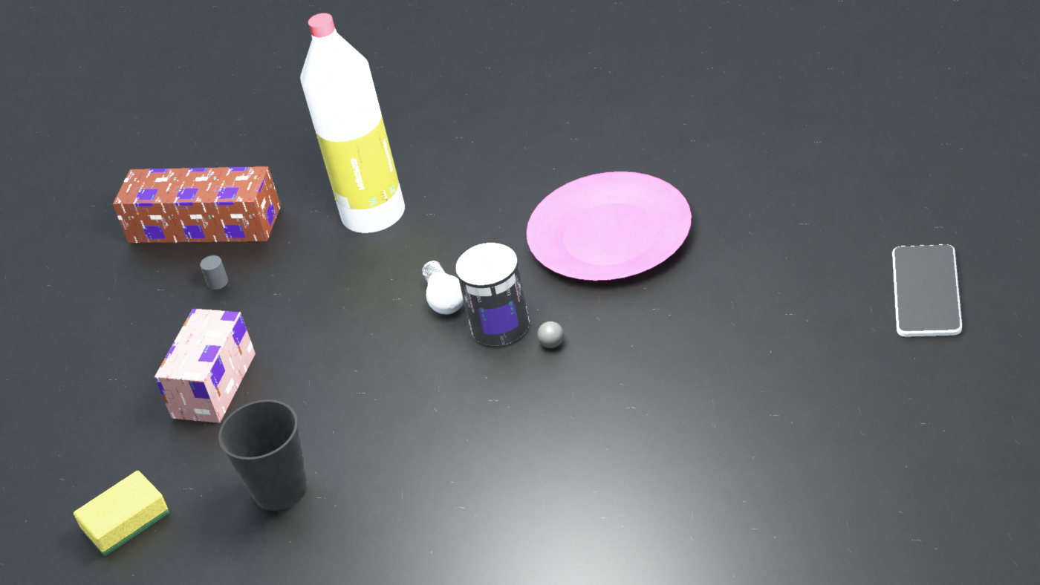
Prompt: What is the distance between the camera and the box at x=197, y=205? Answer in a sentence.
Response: The box at x=197, y=205 has a depth from the camera of 2.35m.

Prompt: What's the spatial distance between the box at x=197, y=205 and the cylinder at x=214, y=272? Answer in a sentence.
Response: The cylinder at x=214, y=272 lies at a distance from the box at x=197, y=205 of about 0.11m.

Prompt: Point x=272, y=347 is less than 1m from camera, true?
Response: No

